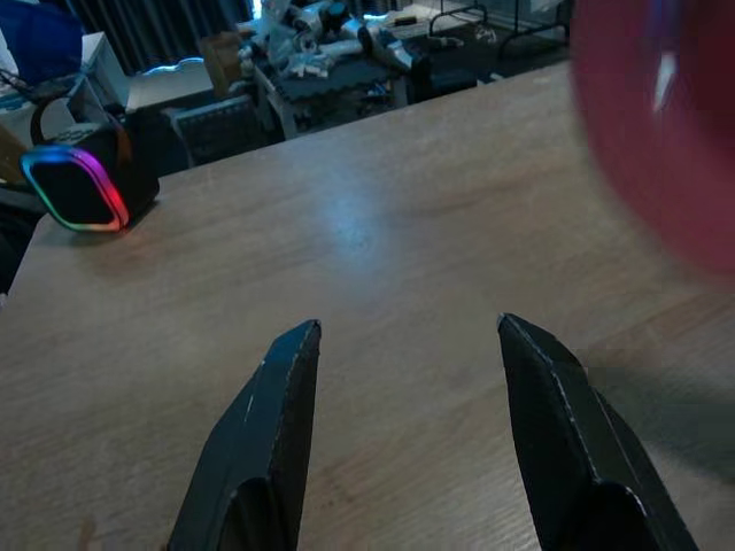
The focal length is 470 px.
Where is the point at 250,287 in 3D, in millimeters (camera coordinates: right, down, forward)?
(-83, 9, 328)

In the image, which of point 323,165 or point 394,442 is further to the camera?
point 323,165

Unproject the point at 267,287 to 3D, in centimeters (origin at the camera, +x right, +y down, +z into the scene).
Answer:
(-7.2, 0.9, 32.5)

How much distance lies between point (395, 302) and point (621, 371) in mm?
126

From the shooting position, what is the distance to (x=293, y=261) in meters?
0.343

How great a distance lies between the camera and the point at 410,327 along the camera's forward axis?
0.904ft

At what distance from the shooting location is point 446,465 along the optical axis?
0.681ft

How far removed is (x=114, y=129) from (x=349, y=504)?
402mm

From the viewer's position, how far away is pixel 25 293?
367 mm

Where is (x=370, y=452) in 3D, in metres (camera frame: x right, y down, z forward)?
(-0.001, 0.081, 0.218)

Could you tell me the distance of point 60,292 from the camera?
0.360m

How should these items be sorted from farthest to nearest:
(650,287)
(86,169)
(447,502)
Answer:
(86,169)
(650,287)
(447,502)

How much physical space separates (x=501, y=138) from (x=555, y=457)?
1.338 ft

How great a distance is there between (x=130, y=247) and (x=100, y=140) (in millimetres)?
108

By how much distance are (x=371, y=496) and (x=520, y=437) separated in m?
0.129

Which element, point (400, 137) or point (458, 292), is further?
point (400, 137)

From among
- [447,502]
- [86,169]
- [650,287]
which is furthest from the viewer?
[86,169]

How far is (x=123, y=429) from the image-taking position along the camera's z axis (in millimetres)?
253

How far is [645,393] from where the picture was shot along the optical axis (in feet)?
0.722

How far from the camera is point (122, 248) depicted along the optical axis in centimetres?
39.8

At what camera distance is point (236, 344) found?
28.8 cm

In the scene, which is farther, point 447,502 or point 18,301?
point 18,301

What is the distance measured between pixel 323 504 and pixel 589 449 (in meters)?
0.161
